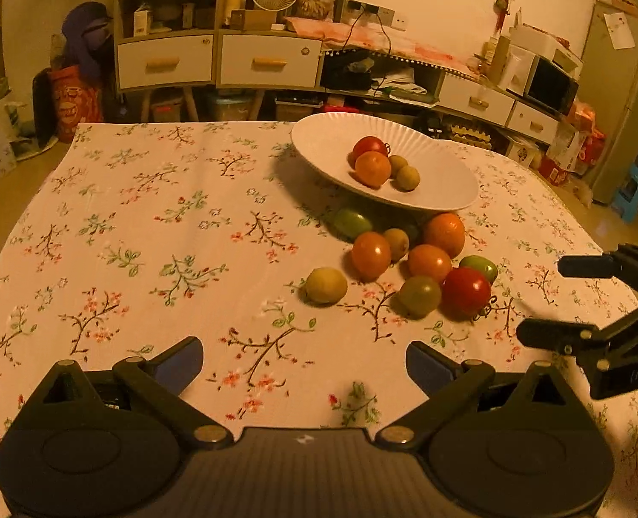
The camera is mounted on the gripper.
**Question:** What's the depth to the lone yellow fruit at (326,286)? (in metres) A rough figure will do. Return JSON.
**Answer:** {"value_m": 0.20}

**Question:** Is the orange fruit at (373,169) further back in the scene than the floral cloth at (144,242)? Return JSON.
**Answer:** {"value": true}

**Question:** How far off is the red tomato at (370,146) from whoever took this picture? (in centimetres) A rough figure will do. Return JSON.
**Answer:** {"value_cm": 33}

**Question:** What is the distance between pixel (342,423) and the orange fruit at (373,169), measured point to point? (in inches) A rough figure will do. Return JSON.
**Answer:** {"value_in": 9}

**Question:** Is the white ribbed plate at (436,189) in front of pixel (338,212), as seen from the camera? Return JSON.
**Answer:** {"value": false}

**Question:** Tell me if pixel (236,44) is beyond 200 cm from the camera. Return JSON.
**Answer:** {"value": false}

